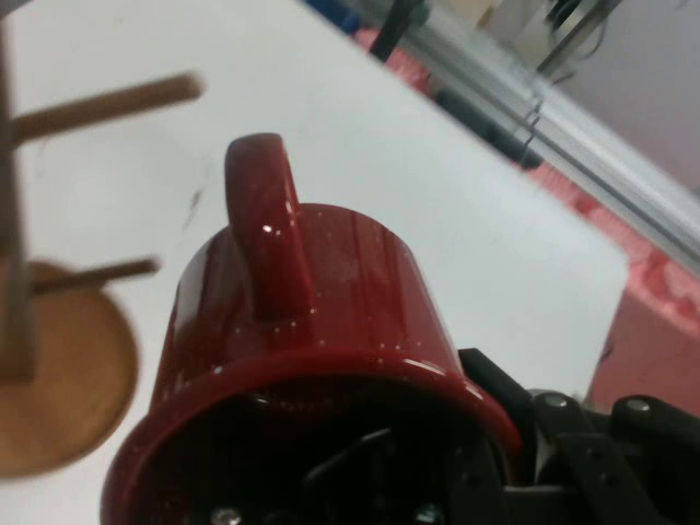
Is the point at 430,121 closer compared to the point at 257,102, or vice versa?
the point at 257,102

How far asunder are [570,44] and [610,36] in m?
0.111

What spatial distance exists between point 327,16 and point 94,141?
523 mm

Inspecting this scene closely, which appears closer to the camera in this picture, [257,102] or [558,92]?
[257,102]

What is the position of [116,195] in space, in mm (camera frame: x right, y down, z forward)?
(-181, -52, 516)

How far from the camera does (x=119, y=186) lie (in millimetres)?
520

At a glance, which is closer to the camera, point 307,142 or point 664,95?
point 307,142

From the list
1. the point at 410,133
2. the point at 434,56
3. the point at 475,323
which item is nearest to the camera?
the point at 475,323

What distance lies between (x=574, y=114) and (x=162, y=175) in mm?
577

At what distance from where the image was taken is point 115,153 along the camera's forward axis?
1.743 feet

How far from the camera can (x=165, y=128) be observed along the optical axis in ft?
1.840

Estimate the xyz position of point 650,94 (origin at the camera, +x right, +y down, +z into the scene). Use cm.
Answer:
(43.1, -24.1, 96.2)

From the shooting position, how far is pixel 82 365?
0.423 m

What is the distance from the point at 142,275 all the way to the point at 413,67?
761 millimetres

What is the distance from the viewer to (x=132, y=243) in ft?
1.652

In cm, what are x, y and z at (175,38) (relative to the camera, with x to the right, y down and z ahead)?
(-15.9, -20.3, 60.7)

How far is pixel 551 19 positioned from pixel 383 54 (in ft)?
1.959

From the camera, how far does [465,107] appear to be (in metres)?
0.939

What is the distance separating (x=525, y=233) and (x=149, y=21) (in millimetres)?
411

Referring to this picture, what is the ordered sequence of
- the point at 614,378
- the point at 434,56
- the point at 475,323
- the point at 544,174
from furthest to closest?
the point at 614,378
the point at 544,174
the point at 434,56
the point at 475,323

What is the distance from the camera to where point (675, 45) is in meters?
0.913

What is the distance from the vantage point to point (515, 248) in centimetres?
65.5

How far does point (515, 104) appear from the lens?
857 mm
